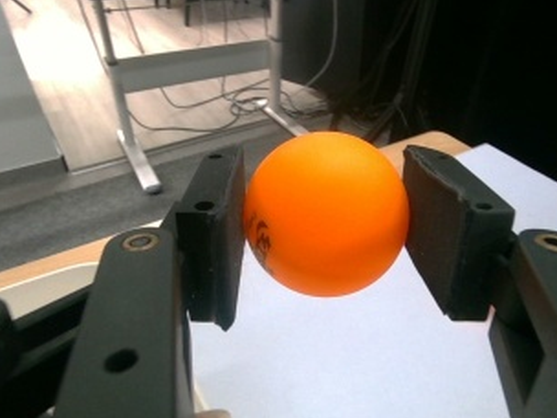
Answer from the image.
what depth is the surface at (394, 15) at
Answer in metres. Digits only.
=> 1.67
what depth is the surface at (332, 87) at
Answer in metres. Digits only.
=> 2.06
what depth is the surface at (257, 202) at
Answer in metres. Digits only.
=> 0.10
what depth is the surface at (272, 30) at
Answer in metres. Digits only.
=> 1.97
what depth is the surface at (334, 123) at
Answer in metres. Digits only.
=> 2.15
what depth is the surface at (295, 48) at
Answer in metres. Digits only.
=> 2.06
